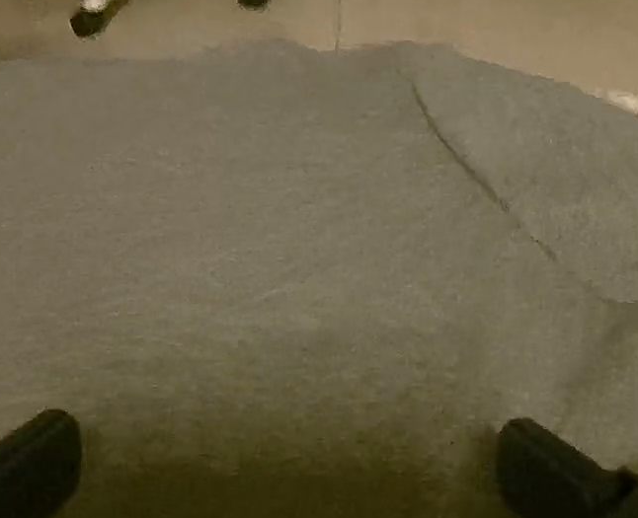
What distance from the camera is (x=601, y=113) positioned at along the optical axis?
0.980 feet

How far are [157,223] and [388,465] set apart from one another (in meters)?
0.117

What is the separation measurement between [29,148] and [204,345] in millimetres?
128

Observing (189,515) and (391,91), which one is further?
(391,91)

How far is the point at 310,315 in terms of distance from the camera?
0.713 feet

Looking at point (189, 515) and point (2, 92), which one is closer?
point (189, 515)

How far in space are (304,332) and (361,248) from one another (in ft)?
0.132

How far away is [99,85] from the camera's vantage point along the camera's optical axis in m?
0.316

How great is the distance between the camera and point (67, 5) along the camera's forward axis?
1.335m

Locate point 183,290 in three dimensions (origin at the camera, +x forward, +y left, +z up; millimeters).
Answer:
(224, 42, -10)

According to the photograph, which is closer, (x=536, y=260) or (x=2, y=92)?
(x=536, y=260)

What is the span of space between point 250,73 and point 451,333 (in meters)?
0.172

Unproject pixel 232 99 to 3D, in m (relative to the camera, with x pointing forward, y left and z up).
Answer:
(0.309, 0.037, 0.069)

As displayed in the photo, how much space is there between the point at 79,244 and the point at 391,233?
0.343ft

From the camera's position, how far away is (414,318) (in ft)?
0.714

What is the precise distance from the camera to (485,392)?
0.650 feet

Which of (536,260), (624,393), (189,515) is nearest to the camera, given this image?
(189,515)

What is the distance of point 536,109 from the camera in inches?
11.82

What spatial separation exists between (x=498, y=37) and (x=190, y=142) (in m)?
1.167

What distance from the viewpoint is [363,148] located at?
282mm

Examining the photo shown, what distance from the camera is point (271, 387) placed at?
0.197m

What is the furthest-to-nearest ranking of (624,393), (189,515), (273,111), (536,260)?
1. (273,111)
2. (536,260)
3. (624,393)
4. (189,515)

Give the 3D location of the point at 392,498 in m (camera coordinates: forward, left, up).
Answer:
(0.173, -0.018, -0.059)
